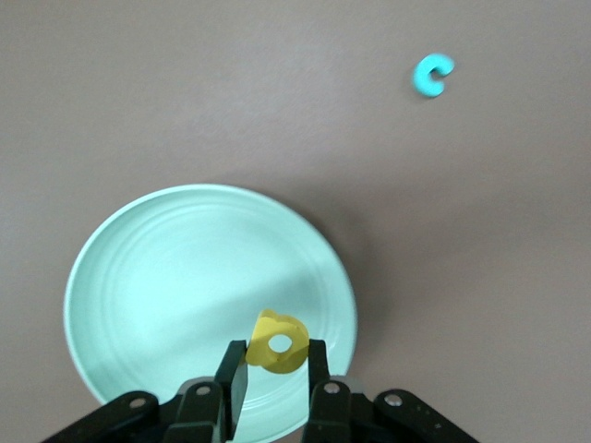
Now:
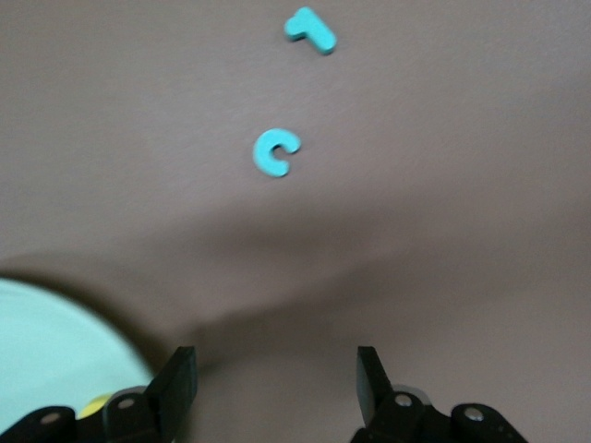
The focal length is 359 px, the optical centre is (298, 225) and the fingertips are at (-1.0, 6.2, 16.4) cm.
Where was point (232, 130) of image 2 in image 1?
[396, 57]
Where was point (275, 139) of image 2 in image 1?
[433, 63]
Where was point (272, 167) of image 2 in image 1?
[430, 88]
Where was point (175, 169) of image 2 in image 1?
[352, 92]
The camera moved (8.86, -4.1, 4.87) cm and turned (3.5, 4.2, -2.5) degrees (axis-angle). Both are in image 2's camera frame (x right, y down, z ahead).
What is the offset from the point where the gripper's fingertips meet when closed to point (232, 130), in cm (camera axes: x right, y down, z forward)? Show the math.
Match in image 1: (396, 57)
Lens distortion: small
Corrected for the turn = (396, 57) rotated by (-3.5, -4.2, 2.5) degrees = (373, 89)
Shift in x = 373 - 232 = 141 px
Pixels from centre = 373 - 298 = 75 px
Depth = (focal length × move right - pixels from centre × move ahead) / shift = (359 × 8.86 - 75 × 4.87) / 141 = (3180.74 - 365.25) / 141 = 2815.49 / 141 = 20.0 cm
Right of the camera = (x - centre x) × depth / focal length = (232 - 298) × 20.0 / 359 = -3.7 cm
Down from the camera = (y - centre y) × depth / focal length = (130 - 225) × 20.0 / 359 = -5.3 cm
Offset = (right, down, depth) - fingertips = (-3.7, -5.3, 20.0) - (-1.0, 6.2, 16.4) = (-2.7, -11.5, 3.6) cm
Between the fingers? no
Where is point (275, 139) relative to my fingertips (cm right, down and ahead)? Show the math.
Match in image 1: (433, 63)
Lens distortion: small
Corrected for the turn = (433, 63) rotated by (-3.5, -4.2, 2.5) degrees = (407, 97)
Shift in x = 407 - 275 = 132 px
Pixels from centre = 407 - 298 = 109 px
Depth = (focal length × move right - pixels from centre × move ahead) / shift = (359 × 8.86 - 109 × 4.87) / 132 = (3180.74 - 530.83) / 132 = 2649.91 / 132 = 20.1 cm
Right of the camera = (x - centre x) × depth / focal length = (275 - 298) × 20.1 / 359 = -1.3 cm
Down from the camera = (y - centre y) × depth / focal length = (139 - 225) × 20.1 / 359 = -4.8 cm
Offset = (right, down, depth) - fingertips = (-1.3, -4.8, 20.1) - (-1.0, 6.2, 16.4) = (-0.3, -11.0, 3.7) cm
Between the fingers? no
